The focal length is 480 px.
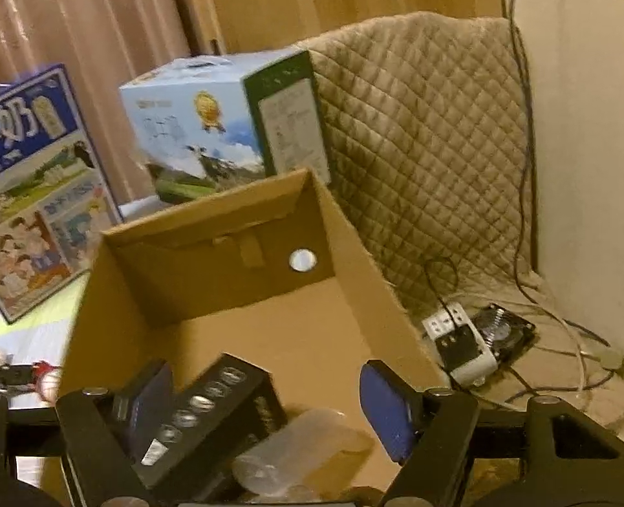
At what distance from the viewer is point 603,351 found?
70.7 cm

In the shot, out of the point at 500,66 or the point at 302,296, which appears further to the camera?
the point at 500,66

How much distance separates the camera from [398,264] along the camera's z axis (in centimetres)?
85.0

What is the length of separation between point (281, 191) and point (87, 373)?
0.780ft

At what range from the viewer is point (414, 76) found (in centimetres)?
72.9

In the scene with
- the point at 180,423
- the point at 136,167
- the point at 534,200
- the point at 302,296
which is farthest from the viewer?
the point at 136,167

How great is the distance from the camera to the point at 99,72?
140.4 cm

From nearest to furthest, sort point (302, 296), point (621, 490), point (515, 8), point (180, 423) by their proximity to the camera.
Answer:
point (621, 490), point (180, 423), point (302, 296), point (515, 8)

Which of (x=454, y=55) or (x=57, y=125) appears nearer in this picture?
(x=57, y=125)

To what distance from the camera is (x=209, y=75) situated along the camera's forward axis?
0.56 meters

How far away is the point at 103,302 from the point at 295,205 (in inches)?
7.82

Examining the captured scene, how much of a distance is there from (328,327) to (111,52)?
1.33 m

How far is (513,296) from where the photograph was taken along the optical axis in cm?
86.9

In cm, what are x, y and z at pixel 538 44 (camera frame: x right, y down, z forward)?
(39.1, -35.0, 70.3)

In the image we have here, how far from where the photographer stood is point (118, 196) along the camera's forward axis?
155.6 cm

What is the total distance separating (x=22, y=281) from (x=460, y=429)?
62.9 cm

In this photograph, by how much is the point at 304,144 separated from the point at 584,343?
0.59 metres

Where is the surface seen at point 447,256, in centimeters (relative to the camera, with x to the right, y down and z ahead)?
(24.9, 0.5, 86.9)

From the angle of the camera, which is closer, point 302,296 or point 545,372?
point 302,296

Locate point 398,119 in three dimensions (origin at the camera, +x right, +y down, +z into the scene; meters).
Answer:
(0.140, -0.213, 0.748)

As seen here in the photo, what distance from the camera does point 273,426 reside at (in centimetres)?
32.7

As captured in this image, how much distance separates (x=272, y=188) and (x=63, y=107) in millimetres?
324

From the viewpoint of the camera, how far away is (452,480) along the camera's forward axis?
2.57 inches
